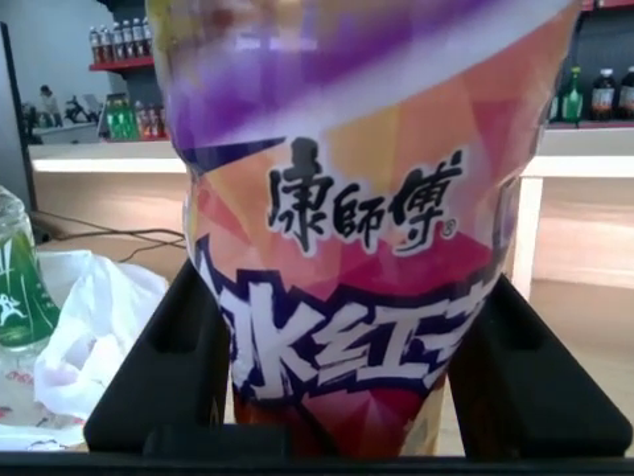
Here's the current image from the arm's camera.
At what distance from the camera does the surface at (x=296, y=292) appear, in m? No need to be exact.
0.07 meters
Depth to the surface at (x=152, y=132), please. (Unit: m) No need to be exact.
2.16 meters
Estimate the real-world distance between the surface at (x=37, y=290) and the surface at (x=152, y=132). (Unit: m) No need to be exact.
1.86 meters
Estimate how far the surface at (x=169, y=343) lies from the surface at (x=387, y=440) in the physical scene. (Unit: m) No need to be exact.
0.05 meters
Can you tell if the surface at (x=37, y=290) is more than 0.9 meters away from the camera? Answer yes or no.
No
